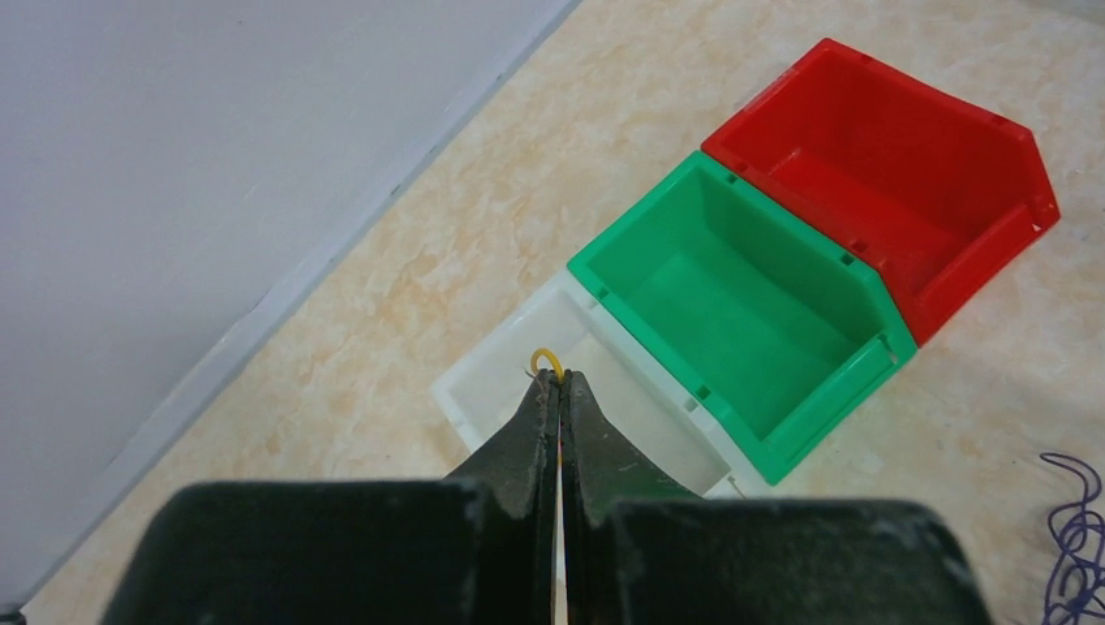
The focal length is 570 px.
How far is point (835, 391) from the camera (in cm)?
32.5
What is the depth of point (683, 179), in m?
0.37
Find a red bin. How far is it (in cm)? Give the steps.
Location: (903, 169)
Edge pixels: (788, 70), (1004, 264)
Size in the image = sqrt((1004 - 788)**2 + (264 - 70)**2) = 290 px
True size ~ 18.1 cm
Depth = focal length * true size / size in the image = 570 * 18.1 / 290 = 35.6 cm
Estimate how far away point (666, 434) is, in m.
0.39
